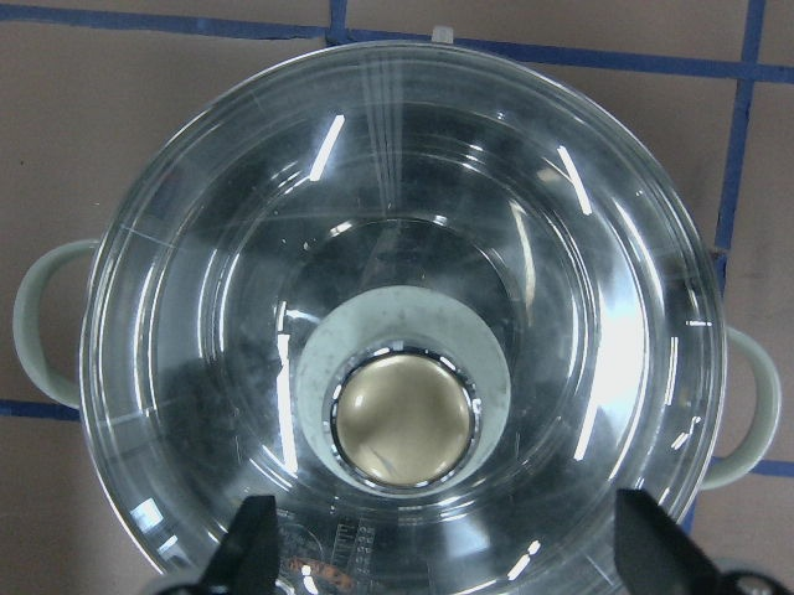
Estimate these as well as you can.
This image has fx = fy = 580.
[INFO] axial distance tip to the lid at (403, 300): 0.031 metres
[INFO] the lid at (403, 300) lateral displacement from the gripper axis: 0.011 metres to the left
[INFO] Image vertical correction to aim the jaws at the lid at (403, 300): up
